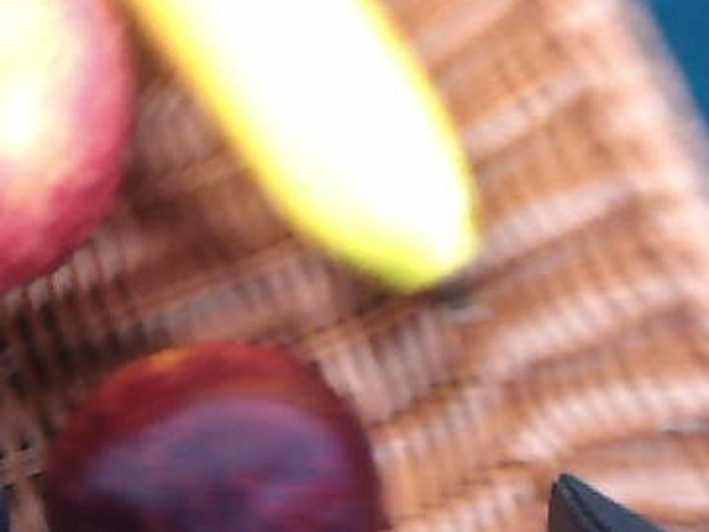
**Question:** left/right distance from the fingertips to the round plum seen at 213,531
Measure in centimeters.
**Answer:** Should be 1.1 cm left.

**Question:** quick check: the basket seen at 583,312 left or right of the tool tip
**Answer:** From what I can see, right.

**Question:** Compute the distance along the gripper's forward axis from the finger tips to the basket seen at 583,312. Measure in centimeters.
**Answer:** Approximately 5.5 cm.

